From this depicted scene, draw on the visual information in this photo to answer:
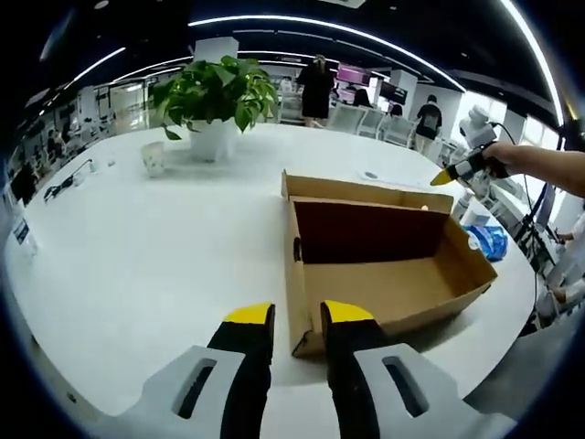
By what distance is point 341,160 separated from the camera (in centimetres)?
62.0

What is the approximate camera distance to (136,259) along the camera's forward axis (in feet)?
0.698

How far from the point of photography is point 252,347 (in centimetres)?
6.5

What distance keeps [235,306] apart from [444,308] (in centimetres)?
23.6

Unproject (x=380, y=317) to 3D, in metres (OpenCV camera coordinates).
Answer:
(0.103, 0.128, 0.206)

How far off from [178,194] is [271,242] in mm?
243

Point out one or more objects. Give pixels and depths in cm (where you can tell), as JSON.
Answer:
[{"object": "potted green plant", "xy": [215, 96], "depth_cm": 34.2}, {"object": "shoe box", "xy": [384, 274], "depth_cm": 26.3}, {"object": "blue wipes pack", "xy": [489, 242]}, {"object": "small white cup", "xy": [153, 157], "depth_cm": 36.8}]

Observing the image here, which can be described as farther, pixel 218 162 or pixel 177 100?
pixel 218 162

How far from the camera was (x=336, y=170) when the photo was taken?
546mm

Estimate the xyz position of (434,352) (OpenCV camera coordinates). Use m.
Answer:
(0.180, 0.180, 0.160)

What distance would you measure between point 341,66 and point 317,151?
310.5 cm

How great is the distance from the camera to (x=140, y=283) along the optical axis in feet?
0.611

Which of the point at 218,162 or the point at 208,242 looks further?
the point at 218,162

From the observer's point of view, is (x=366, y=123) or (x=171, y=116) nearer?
(x=171, y=116)

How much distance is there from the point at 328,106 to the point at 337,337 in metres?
2.877

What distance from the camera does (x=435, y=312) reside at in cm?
14.0

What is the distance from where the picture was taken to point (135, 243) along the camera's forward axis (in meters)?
0.234

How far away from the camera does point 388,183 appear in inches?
21.20
